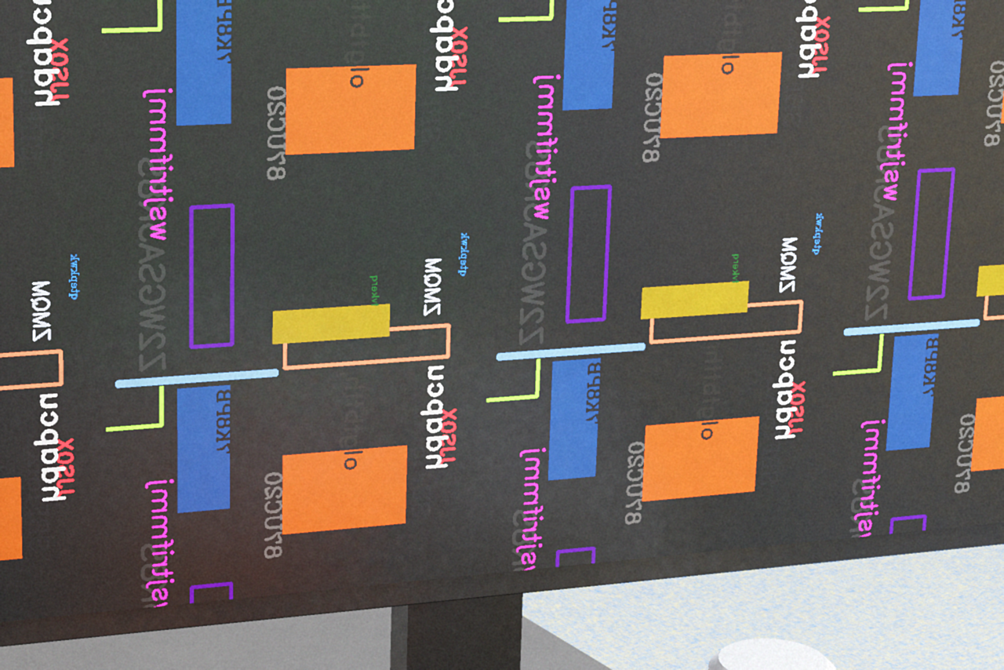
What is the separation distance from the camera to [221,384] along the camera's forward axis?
1131 millimetres

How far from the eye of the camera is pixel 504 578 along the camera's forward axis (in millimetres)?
1202

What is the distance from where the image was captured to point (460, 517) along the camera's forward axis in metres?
1.19

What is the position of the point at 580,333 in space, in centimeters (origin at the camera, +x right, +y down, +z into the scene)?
(3.5, -0.1, 118.0)

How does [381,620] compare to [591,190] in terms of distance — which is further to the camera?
[381,620]

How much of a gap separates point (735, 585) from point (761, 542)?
263.0cm

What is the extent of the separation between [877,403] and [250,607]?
0.31m

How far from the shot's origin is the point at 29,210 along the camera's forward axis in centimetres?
108.2

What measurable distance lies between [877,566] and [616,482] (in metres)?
2.79

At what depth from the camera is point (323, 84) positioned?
3.636ft

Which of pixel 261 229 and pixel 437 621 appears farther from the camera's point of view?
pixel 437 621

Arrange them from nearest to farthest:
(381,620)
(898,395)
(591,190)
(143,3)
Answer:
(143,3), (591,190), (898,395), (381,620)

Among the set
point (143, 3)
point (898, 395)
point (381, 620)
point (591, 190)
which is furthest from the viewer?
point (381, 620)

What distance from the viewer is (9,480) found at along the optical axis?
3.646 ft

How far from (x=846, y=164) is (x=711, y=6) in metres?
0.10

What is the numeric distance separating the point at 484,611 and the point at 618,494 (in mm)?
81

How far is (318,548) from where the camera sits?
1.17 m

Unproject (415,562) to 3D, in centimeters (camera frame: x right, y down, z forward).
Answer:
(-3.8, 10.1, 118.5)

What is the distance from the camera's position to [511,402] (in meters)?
1.18

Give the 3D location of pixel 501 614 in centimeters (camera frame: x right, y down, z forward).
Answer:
(0.0, 12.8, 121.8)

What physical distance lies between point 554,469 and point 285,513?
125 millimetres

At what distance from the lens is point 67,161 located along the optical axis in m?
1.08
